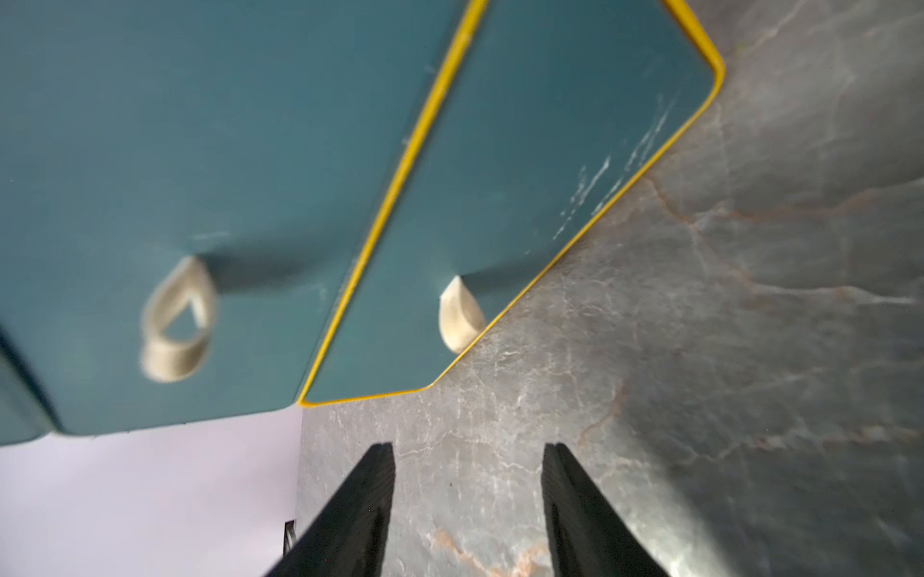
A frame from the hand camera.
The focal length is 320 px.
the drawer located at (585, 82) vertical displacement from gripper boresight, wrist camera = 92mm up
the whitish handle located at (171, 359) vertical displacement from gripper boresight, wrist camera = 45mm up
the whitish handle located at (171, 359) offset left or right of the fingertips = 61mm to the left
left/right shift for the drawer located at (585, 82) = 26mm to the right
